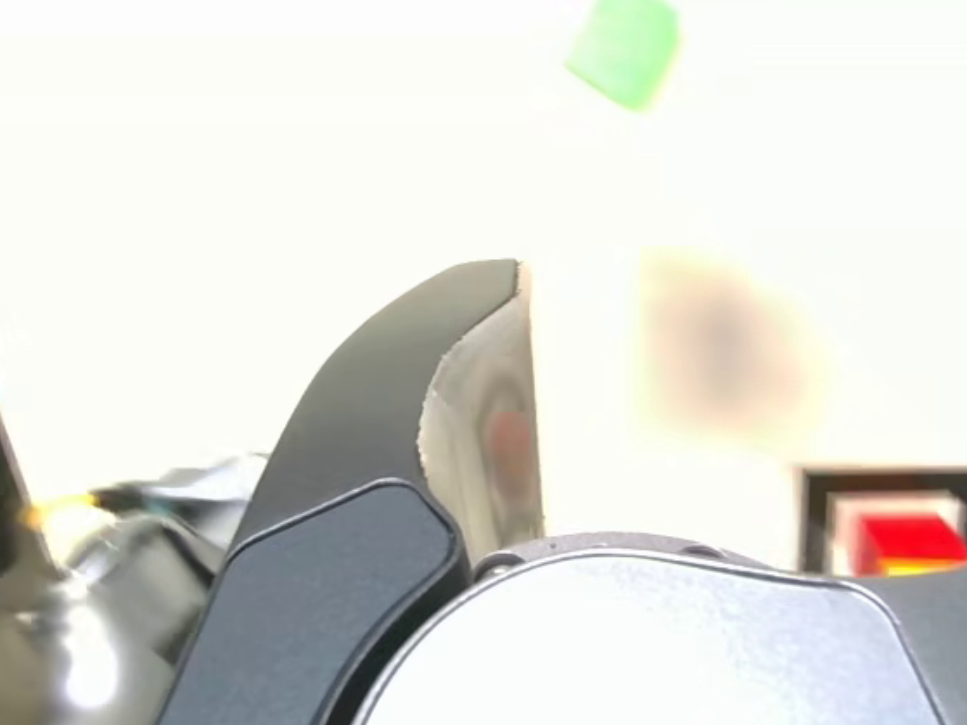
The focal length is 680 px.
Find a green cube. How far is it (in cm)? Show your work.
Location: (623, 52)
Edges: (588, 23), (670, 64)
Size in pixels = sqrt((670 - 588)^2 + (64 - 23)^2) = 92 px
Real size: about 4.0 cm
Distance = focal length * real size / size in pixels = 680 * 4.0 / 92 = 29.6 cm
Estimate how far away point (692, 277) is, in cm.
32.8
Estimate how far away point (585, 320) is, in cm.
34.2
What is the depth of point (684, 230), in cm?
32.1
